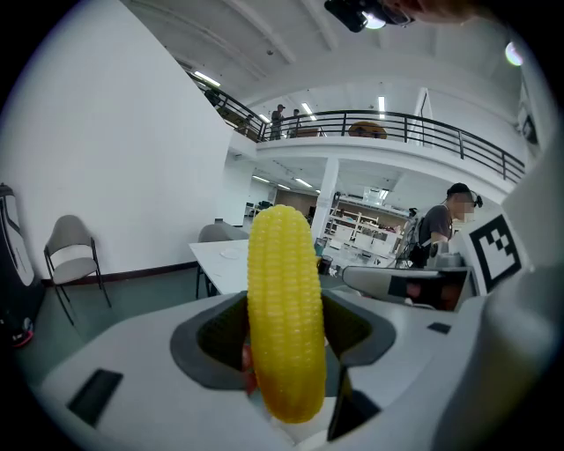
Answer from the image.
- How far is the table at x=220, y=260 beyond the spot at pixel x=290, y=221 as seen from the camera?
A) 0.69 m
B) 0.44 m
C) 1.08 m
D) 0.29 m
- A) 0.69 m
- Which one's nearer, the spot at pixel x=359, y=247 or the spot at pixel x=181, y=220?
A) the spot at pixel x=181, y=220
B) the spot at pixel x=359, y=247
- A) the spot at pixel x=181, y=220
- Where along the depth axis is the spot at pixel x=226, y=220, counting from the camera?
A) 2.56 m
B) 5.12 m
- B) 5.12 m
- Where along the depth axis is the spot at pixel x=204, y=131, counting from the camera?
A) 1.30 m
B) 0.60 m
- A) 1.30 m
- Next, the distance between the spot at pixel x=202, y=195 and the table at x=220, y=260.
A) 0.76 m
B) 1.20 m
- B) 1.20 m
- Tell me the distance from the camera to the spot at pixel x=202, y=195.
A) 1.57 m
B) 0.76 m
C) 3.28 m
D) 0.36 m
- A) 1.57 m
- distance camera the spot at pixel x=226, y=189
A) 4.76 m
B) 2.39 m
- A) 4.76 m
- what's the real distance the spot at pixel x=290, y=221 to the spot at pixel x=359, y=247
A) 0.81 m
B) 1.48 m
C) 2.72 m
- C) 2.72 m
